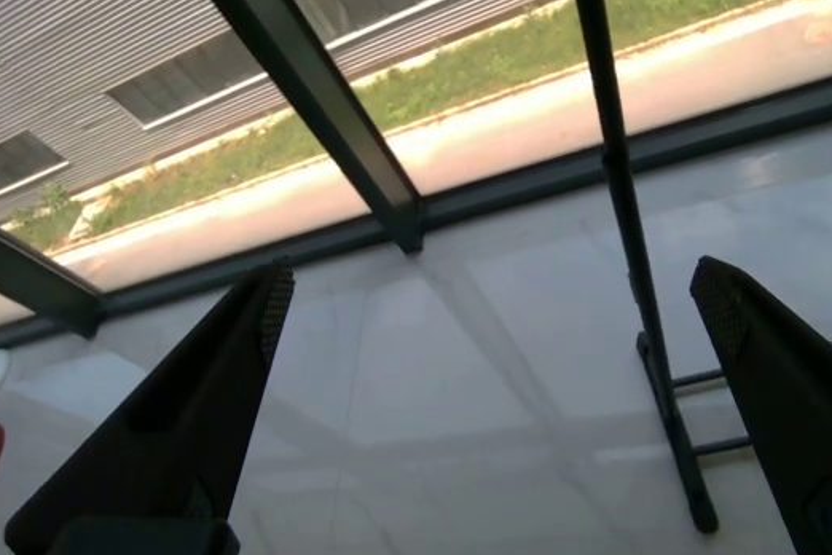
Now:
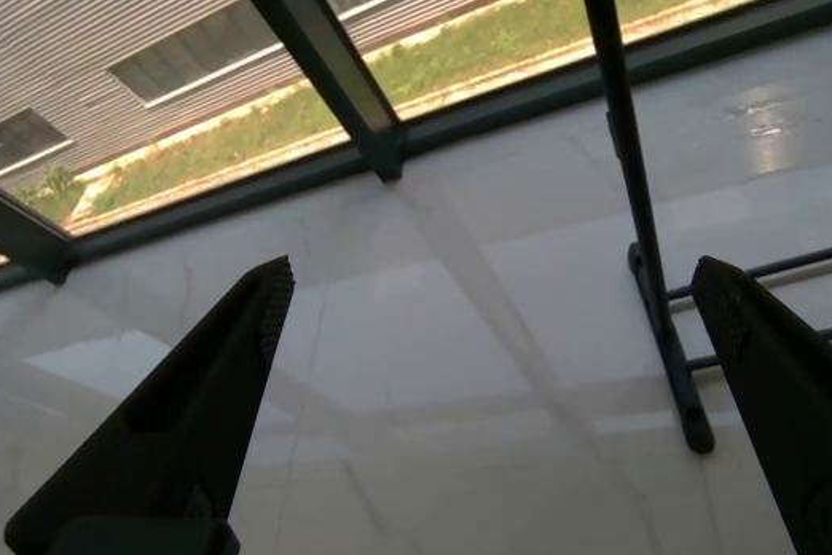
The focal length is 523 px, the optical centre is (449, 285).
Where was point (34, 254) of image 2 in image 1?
[61, 308]
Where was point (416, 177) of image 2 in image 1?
[437, 250]
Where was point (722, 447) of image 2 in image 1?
[725, 530]
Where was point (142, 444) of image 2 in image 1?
on the gripper
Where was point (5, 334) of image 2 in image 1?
[38, 385]
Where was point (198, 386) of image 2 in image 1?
on the gripper
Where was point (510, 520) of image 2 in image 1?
out of view
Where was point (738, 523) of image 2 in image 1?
out of view
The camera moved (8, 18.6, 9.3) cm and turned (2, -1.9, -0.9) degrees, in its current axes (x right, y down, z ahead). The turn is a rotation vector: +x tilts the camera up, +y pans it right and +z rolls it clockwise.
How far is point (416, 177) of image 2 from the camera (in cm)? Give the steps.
In image 1: (437, 250)
Lens distortion: small
Corrected for the turn = (437, 250) rotated by (-2, 1.9, 0.9) degrees = (455, 268)
Shift in y = 268 - 177 = 91 px
Pixels from centre = 268 - 285 = -17 px
Depth = (focal length × move down - pixels from centre × move ahead) / shift = (523 × 18.6 - (-17) × 9.3) / 91 = (9727.8 - (-158.1)) / 91 = 9885.9 / 91 = 108.6 cm
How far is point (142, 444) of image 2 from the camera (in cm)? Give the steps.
In image 1: it moves with the camera, so can't triangulate
Depth ≈ 12.9 cm
